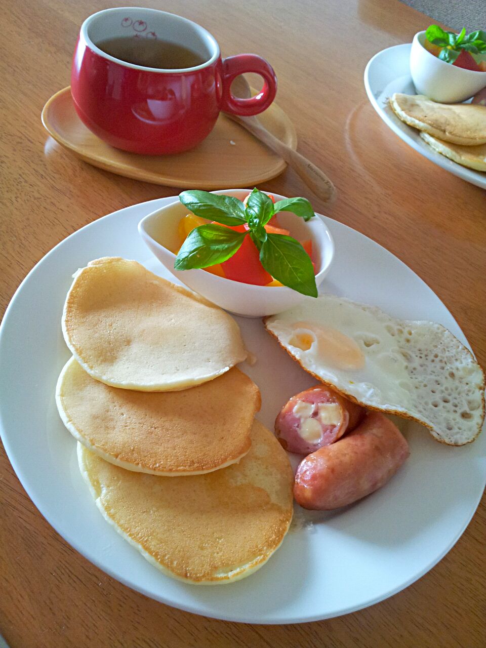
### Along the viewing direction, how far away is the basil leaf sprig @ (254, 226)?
Close to 41.0 centimeters.

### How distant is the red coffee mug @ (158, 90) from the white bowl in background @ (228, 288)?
About 12.5 centimeters apart.

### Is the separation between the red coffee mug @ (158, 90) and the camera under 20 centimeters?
No

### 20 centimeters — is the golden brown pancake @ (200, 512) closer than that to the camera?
No

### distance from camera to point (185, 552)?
It's roughly 34.6 centimeters from the lens.

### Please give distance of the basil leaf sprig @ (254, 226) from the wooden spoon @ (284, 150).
They're about 12.2 centimeters apart.

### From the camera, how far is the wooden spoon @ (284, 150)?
51.5 centimeters.

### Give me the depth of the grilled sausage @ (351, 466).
Looks like 37.6 centimeters.

